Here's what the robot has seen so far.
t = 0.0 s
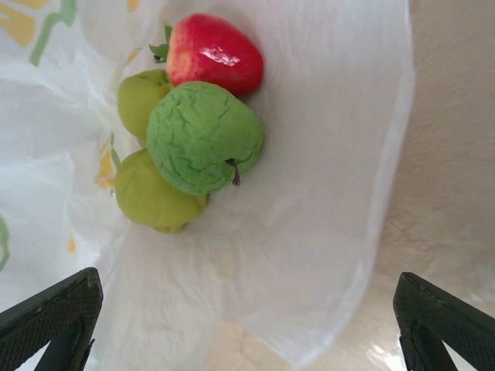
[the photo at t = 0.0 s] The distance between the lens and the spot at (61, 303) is 7.3 cm.
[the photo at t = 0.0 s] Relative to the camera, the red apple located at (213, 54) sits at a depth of 18.9 cm.
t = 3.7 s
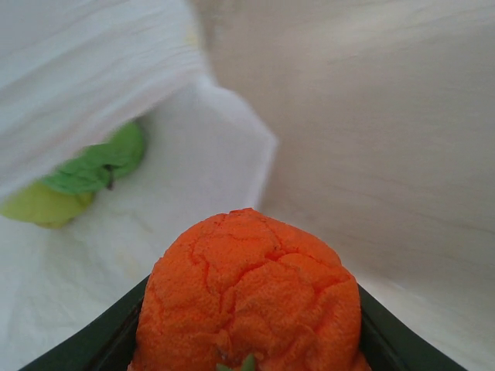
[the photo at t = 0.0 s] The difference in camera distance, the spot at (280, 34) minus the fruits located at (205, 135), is 2.7 cm.
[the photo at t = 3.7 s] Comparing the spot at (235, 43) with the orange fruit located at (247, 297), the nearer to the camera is the orange fruit located at (247, 297).
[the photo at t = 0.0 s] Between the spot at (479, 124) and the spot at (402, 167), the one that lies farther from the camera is the spot at (402, 167).
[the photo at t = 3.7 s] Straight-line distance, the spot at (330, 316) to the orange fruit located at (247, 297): 2.0 cm.
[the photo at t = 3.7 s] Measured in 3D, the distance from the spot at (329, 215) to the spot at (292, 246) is 6.3 cm.
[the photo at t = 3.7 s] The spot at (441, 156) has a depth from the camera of 11.4 cm.
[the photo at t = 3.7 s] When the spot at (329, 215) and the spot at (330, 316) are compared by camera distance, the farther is the spot at (329, 215).
